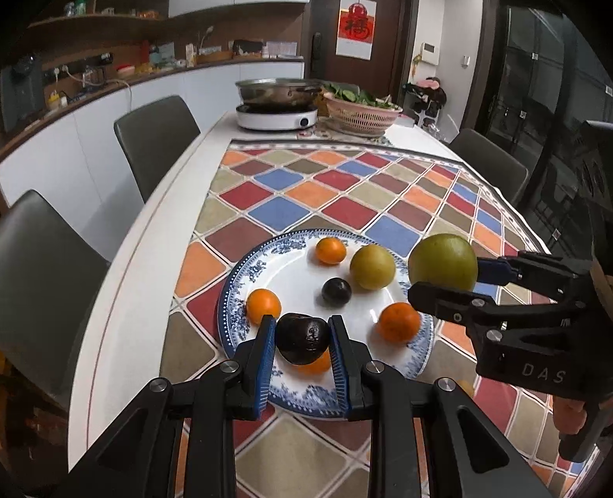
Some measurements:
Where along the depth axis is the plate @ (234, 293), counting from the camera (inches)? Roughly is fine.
9 in
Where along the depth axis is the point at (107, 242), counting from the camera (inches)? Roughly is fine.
29 in
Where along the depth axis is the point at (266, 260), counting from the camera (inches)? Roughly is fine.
11 in
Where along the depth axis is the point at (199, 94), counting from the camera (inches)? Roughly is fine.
55 in
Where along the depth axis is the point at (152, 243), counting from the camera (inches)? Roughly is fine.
11 in
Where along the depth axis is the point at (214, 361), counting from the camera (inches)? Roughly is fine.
7 in
